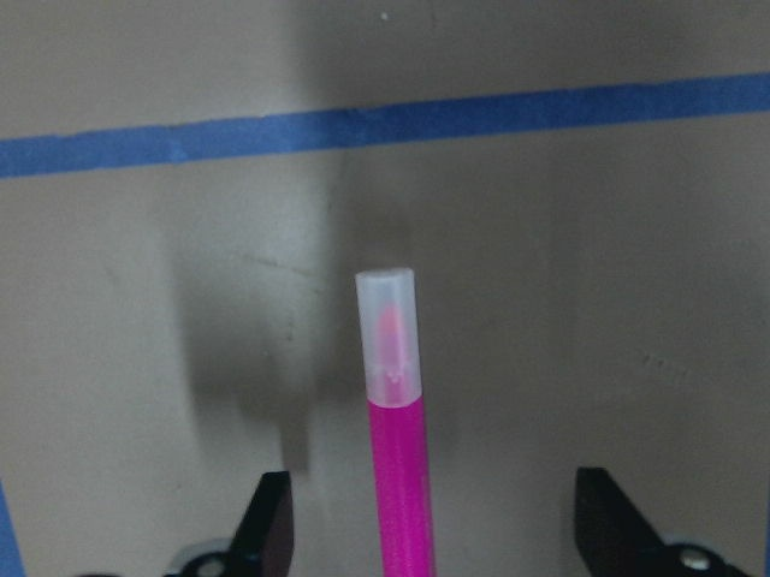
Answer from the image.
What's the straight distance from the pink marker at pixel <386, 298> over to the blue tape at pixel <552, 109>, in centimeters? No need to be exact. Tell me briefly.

Straight-line distance, the pink marker at pixel <386, 298> to the blue tape at pixel <552, 109>: 7 centimetres.

